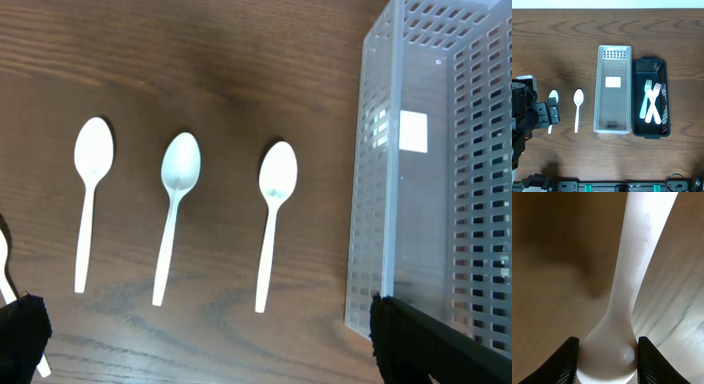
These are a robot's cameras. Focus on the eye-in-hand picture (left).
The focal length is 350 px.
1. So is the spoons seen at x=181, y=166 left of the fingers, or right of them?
Should be left.
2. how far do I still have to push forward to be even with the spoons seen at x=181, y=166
I'd say 0.245 meters.
